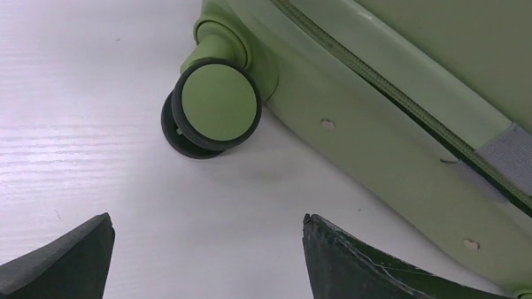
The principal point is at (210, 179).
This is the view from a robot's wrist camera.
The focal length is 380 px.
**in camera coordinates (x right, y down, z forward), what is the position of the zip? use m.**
(0.145, 0.011, 0.176)

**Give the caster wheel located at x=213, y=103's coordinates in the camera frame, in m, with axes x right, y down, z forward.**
(0.002, -0.044, 0.222)

